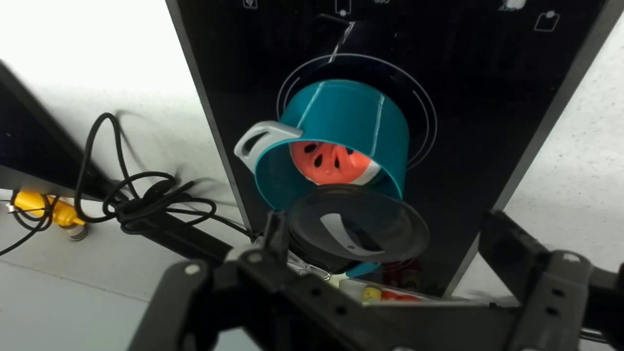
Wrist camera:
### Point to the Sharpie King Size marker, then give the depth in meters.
not in frame

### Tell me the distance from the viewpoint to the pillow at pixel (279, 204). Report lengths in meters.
not in this picture

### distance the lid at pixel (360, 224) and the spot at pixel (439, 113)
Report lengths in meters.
0.110

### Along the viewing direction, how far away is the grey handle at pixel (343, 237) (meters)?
0.296

